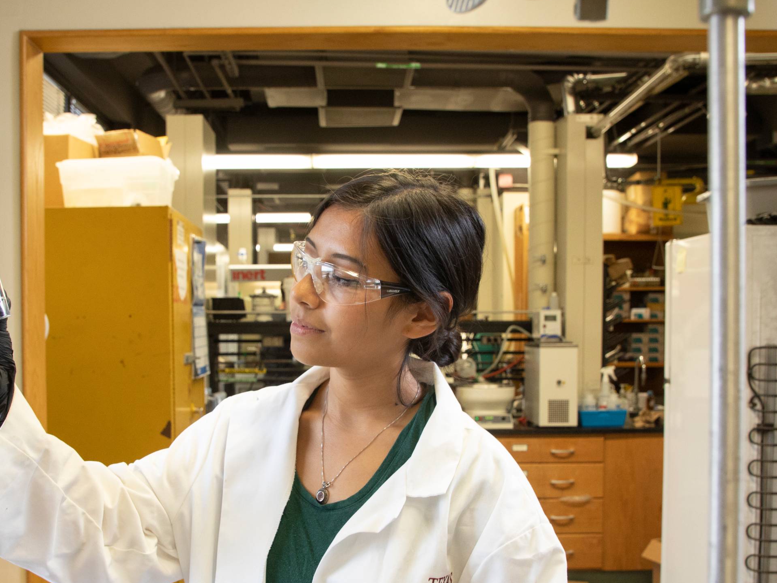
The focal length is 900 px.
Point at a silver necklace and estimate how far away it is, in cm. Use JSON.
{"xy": [324, 436], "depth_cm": 125.7}
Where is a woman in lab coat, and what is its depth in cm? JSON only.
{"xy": [311, 483], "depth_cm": 119.9}
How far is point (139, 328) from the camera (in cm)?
236.3
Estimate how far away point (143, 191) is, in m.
2.386
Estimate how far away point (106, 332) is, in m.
2.365
